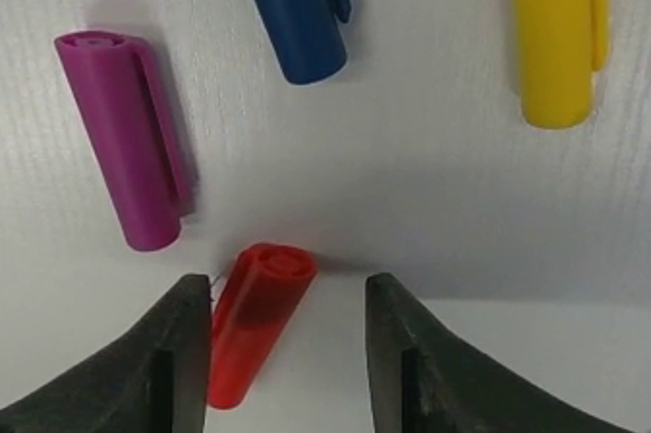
Sweeping your gaze down the frame from its upper edge, which would you notice first, the purple cap located at (x=128, y=140) or the red cap located at (x=255, y=325)? Answer: the purple cap
Does the purple cap located at (x=128, y=140) sit sideways between the red cap located at (x=255, y=325) and the image's left edge? Answer: yes
Listing the purple cap located at (x=128, y=140) and the red cap located at (x=255, y=325) by position from left to right, someone accidentally reversed the order. Which ended up first, the red cap located at (x=255, y=325) or the purple cap located at (x=128, y=140)? Answer: the red cap
